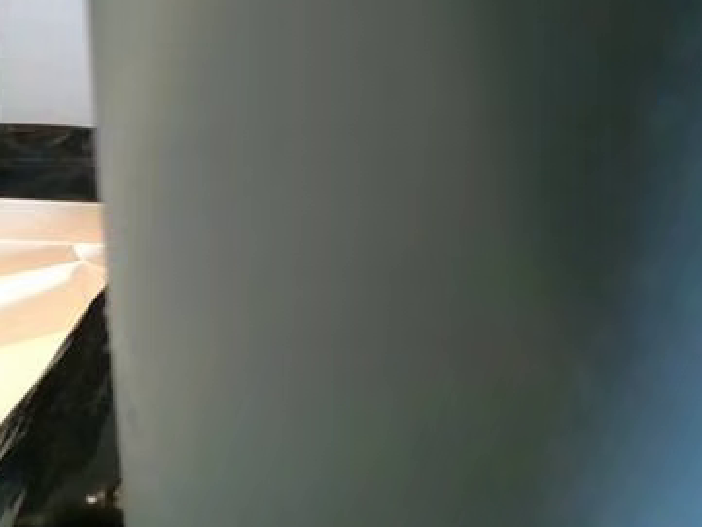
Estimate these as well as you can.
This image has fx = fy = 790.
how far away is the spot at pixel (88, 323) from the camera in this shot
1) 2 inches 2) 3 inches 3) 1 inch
2
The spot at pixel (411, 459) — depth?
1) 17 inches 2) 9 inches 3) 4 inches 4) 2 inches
4
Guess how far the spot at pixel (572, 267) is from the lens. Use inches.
2 inches.
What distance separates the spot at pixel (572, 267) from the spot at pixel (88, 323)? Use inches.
2 inches.
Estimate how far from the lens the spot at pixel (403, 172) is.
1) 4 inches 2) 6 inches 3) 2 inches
3
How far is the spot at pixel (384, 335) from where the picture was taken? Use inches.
2 inches.
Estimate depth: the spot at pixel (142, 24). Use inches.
2 inches.
